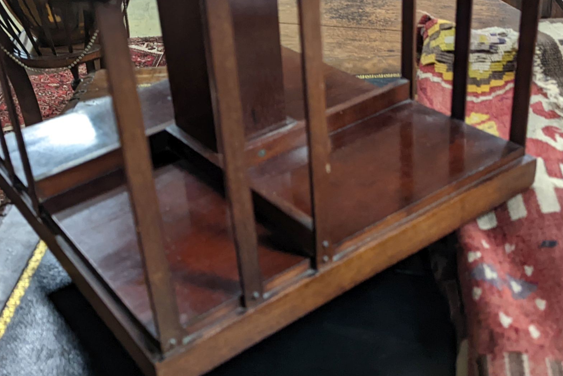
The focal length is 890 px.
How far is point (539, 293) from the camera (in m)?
0.874
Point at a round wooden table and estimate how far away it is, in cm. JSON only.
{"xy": [358, 23], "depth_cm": 164.9}
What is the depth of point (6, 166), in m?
0.933
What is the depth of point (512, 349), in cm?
81.3
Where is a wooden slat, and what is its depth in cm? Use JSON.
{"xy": [137, 172], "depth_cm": 60.6}
